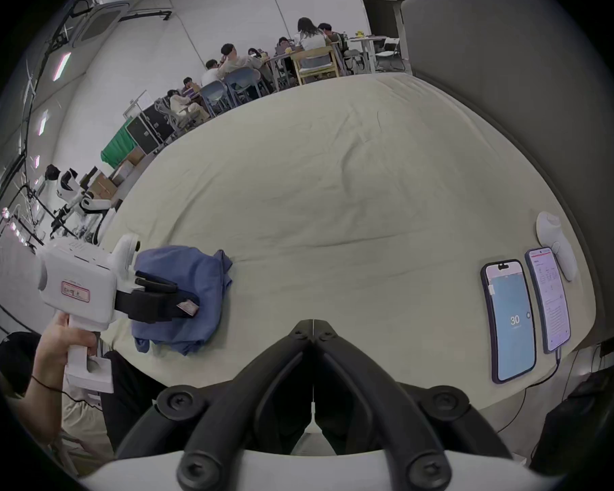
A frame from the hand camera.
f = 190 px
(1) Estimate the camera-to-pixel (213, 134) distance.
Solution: It's roughly 84.3 cm from the lens.
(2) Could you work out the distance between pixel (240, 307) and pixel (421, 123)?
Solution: I'd say 60.7 cm.
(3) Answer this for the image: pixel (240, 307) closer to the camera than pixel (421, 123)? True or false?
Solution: true
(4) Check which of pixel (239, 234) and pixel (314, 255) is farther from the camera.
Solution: Pixel (239, 234) is further.
